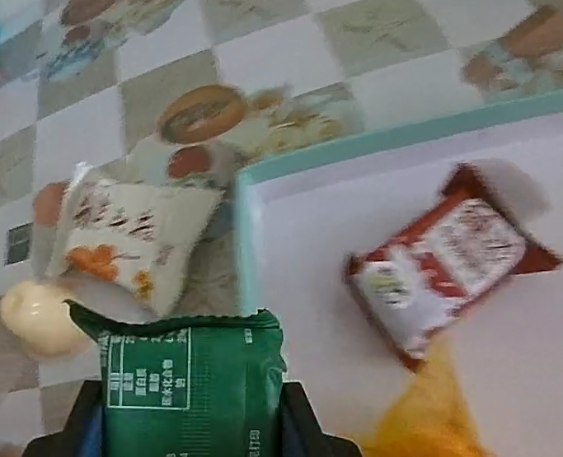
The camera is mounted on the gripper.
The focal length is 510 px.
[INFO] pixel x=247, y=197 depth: 9 inches
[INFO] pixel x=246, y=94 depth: 11 inches
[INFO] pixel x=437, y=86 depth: 10 inches
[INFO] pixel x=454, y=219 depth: 8 inches
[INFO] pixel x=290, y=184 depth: 10 inches
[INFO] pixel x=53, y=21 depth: 15 inches
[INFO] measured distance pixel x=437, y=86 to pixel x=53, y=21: 12 inches
